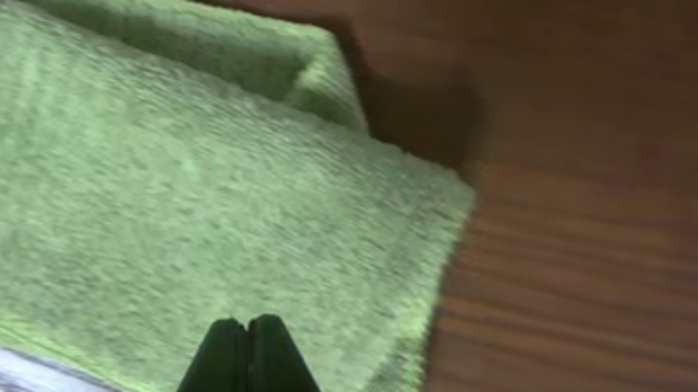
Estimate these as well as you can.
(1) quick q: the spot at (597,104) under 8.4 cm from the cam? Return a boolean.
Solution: False
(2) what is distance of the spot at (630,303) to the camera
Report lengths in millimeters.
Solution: 204 mm
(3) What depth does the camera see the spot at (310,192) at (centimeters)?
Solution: 16.7 cm
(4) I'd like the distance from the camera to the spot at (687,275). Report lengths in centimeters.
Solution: 20.5 cm
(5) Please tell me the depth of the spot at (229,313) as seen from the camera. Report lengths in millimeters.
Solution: 179 mm
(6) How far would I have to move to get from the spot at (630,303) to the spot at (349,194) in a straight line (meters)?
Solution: 0.094 m
